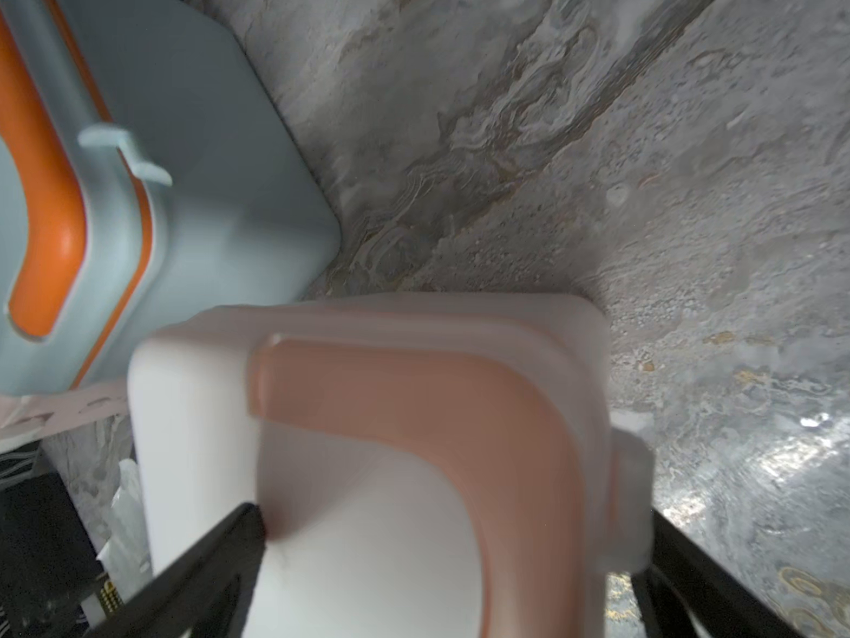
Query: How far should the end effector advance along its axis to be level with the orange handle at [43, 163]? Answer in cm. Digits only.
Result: 8.4
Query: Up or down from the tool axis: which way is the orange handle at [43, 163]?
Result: up
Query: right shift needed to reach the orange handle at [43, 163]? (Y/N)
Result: N
